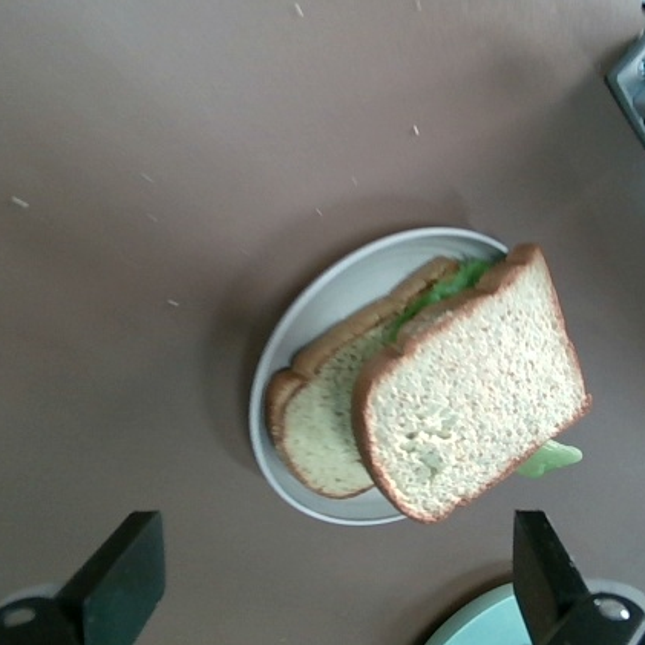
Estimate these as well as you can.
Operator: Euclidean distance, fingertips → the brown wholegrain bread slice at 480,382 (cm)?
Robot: 17.7cm, roughly.
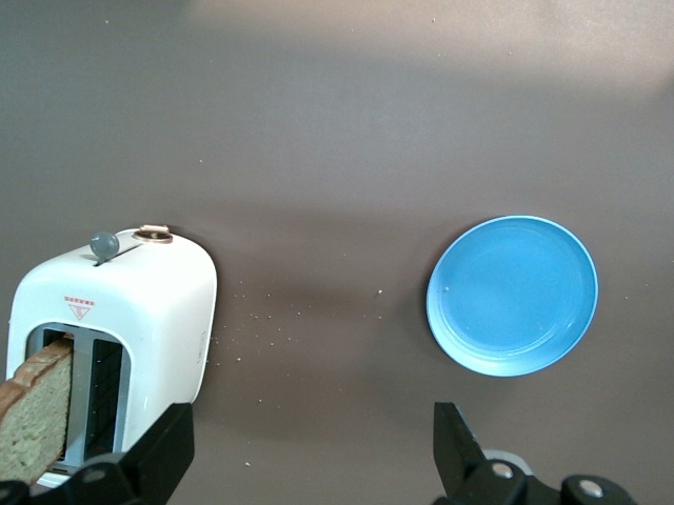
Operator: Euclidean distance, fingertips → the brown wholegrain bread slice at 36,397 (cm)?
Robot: 27.6cm, roughly.
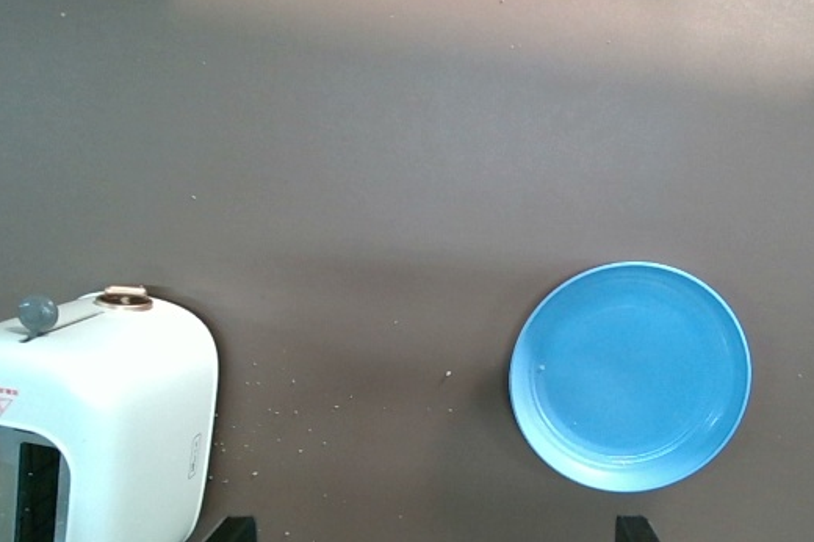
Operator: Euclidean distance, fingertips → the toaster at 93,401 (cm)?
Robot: 30.1cm, roughly.
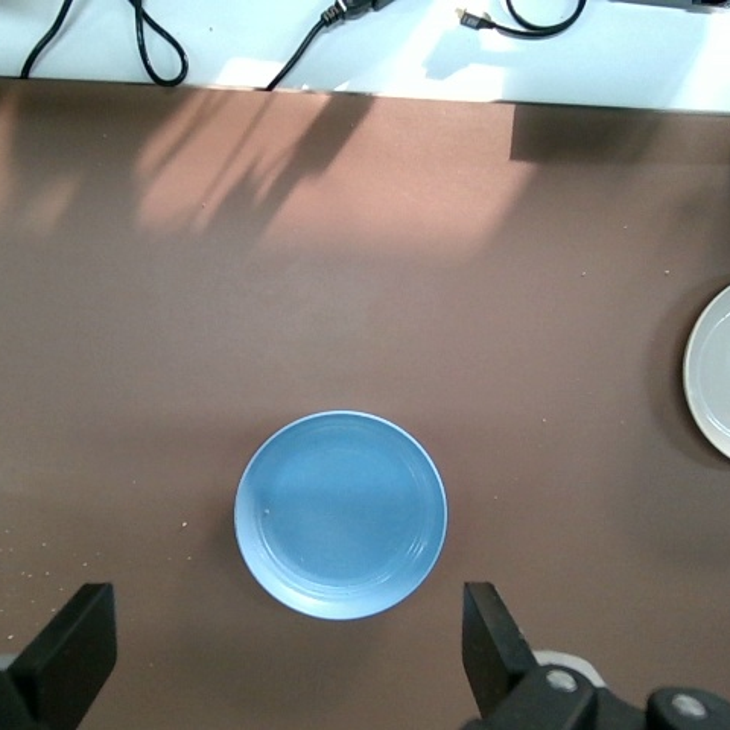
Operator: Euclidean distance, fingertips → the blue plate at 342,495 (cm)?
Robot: 40.7cm, roughly.
